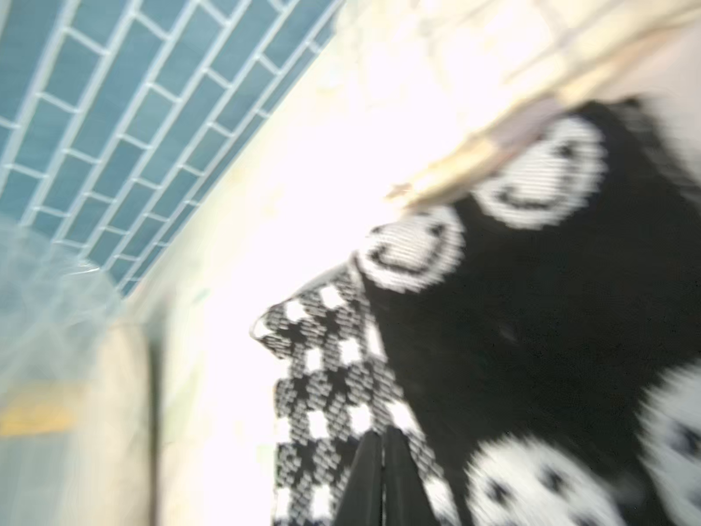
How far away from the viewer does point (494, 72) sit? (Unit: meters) 0.184 m
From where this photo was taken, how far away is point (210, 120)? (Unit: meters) 0.495 m
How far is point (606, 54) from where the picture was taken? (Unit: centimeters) 14.8 cm
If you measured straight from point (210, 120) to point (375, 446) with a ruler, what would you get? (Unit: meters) 0.538 m
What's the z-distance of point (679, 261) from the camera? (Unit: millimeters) 108 mm
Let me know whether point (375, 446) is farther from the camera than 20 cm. Nope
